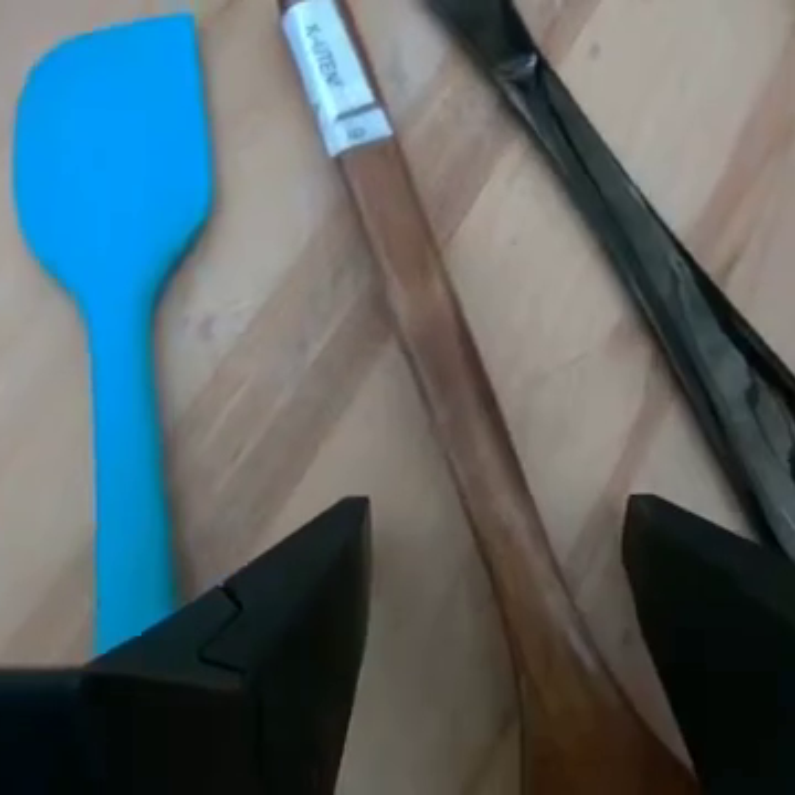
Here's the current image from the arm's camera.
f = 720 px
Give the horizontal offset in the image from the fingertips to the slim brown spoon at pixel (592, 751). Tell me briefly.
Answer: Best guess: 1.1 cm right.
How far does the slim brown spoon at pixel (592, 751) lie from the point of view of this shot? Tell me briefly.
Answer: Somewhere near 9.5 cm.
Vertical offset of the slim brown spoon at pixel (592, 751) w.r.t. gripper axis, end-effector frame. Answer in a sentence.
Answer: You need 2.2 cm down.
